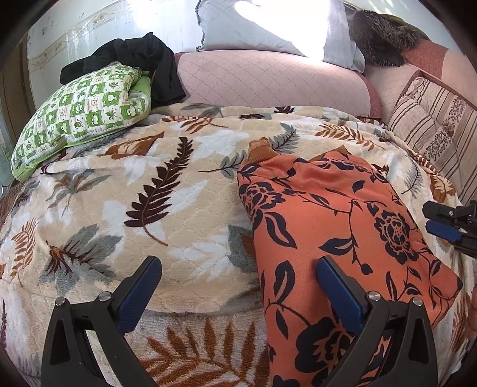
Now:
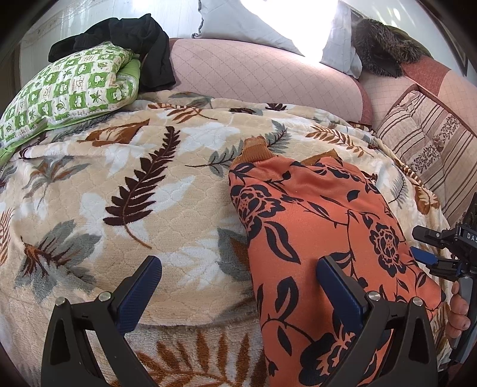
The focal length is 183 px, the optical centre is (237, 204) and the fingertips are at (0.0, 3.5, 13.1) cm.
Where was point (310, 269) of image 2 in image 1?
[307, 254]
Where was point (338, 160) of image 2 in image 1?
[344, 154]
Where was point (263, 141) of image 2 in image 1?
[266, 142]
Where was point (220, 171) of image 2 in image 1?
[231, 174]
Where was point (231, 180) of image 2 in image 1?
[239, 180]
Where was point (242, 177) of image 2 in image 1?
[248, 176]
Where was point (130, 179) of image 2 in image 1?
[148, 187]
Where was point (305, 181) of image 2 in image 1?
[310, 176]
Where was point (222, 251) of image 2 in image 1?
[232, 246]
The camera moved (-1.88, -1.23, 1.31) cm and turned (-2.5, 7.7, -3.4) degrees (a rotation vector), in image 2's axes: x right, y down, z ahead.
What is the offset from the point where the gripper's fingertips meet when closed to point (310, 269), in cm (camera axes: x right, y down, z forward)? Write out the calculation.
In image 1: (307, 254)
Lens distortion: too large to triangulate
Depth by eye ≈ 11.0 cm
Right of the camera ≈ 4.8 cm
Down from the camera ≈ 4.3 cm
From the fingertips = (right, down, depth) - fingertips = (4.8, 4.3, 11.0) - (0.0, 3.5, 13.1) = (4.8, 0.8, -2.1) cm
Between the fingers? maybe
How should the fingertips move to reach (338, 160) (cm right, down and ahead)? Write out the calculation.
In image 1: (344, 154)
Lens distortion: too large to triangulate
Depth by eye ≈ 23.9 cm
Right of the camera ≈ 15.1 cm
Down from the camera ≈ -6.7 cm
From the fingertips = (right, down, depth) - fingertips = (15.1, -6.7, 23.9) - (0.0, 3.5, 13.1) = (15.1, -10.2, 10.8) cm
Between the fingers? no
